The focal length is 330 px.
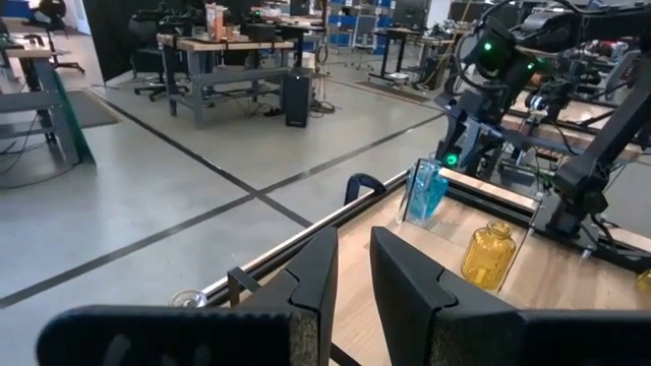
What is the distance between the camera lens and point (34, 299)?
57.65 inches

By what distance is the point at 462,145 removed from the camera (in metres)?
0.629

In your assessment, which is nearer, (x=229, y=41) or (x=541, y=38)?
(x=541, y=38)

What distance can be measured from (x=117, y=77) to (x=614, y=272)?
5.928m

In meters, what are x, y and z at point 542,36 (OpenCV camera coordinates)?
(0.331, -0.231, 0.502)

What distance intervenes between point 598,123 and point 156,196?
2.672 meters

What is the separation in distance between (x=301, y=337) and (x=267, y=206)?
2.342 meters

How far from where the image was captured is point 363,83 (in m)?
6.333

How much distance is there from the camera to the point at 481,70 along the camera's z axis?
1.776ft

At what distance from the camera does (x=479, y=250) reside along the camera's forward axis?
1.629 feet

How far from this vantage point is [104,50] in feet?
14.591

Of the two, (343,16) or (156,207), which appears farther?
(343,16)

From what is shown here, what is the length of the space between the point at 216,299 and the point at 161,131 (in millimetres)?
3381

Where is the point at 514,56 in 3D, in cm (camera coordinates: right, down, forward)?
(30.5, -21.1, 53.3)

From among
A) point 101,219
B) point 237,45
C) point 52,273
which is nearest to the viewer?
point 52,273

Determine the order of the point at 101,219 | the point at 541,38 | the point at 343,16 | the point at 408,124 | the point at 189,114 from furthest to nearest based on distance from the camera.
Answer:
the point at 343,16 → the point at 408,124 → the point at 189,114 → the point at 101,219 → the point at 541,38

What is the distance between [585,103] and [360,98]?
3.737m

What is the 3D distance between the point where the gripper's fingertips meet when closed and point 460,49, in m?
0.551

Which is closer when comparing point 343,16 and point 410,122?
point 410,122

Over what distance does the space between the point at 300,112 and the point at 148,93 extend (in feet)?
7.721

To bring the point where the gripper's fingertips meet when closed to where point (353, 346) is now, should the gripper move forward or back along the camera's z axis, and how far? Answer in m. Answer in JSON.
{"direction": "forward", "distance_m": 0.290}

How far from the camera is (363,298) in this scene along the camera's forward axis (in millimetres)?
469

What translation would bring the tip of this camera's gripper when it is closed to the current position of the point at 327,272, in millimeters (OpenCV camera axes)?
(-10, 0, -37)

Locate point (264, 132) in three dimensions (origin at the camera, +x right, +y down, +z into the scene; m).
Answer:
(-0.687, -0.583, 3.616)

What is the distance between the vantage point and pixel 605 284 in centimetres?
60.6

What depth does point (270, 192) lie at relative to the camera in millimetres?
2517

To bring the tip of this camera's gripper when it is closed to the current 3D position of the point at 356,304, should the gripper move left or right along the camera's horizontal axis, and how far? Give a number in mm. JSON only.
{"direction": "right", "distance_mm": 30}
